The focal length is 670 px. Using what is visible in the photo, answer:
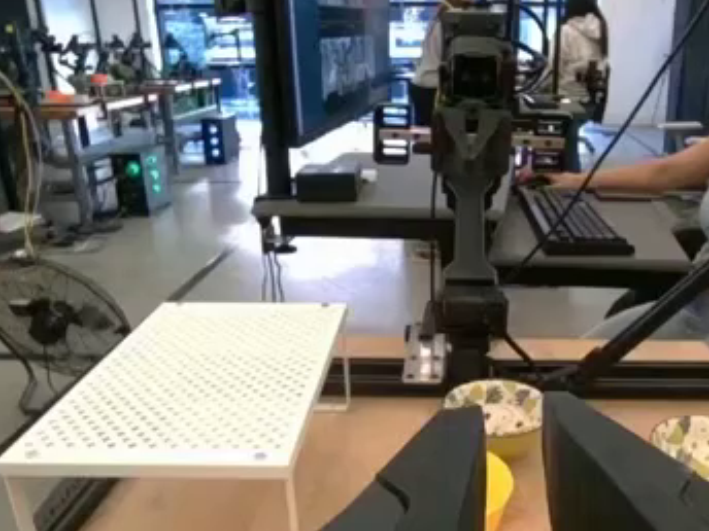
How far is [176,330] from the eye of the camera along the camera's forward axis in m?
0.732

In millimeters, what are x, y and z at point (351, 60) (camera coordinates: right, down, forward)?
(-1, -406, 1360)

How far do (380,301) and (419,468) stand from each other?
126.20 inches

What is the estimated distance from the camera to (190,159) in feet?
19.640

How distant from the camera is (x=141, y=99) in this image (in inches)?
193.82

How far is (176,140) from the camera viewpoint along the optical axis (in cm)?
541.2

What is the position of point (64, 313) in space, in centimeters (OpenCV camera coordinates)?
(-97.1, 16.8, 240.1)

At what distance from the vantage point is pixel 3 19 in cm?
436.8

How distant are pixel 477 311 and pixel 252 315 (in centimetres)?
26.7

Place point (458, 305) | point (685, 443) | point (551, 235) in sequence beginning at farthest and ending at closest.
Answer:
1. point (551, 235)
2. point (458, 305)
3. point (685, 443)

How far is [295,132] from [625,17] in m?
4.448

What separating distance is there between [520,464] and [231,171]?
535.4 centimetres

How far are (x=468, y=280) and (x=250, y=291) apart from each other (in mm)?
2705

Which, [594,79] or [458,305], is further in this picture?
[594,79]

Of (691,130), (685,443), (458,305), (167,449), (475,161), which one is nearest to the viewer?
(167,449)

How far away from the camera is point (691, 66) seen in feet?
13.648

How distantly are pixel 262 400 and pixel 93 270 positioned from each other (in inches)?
139.40

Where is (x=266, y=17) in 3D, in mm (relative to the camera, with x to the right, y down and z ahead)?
(-133, -391, 1100)

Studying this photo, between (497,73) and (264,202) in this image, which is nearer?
(497,73)

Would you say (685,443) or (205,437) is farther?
(685,443)

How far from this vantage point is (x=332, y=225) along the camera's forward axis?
119.5 cm

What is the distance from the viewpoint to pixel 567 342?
0.955 metres

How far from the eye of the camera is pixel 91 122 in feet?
15.683
